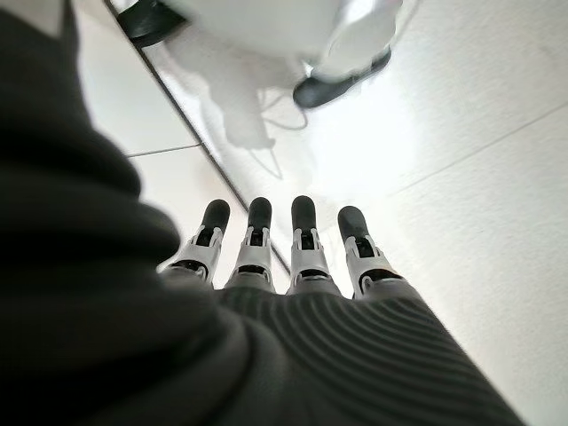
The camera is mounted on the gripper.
Question: Depth of the spot at x=450, y=90 from the viewer?
A: 45.7 cm
B: 74.7 cm
Answer: A: 45.7 cm

Question: The spot at x=558, y=265 — depth?
A: 92.9 cm
B: 26.8 cm
C: 14.4 cm
D: 49.9 cm
Answer: D: 49.9 cm

Question: Of the spot at x=467, y=271 and the spot at x=473, y=51, which one is farther from the camera?
A: the spot at x=467, y=271
B: the spot at x=473, y=51
Answer: A: the spot at x=467, y=271

Question: distance camera the spot at x=285, y=76
A: 33.9 cm
B: 50.0 cm
Answer: B: 50.0 cm

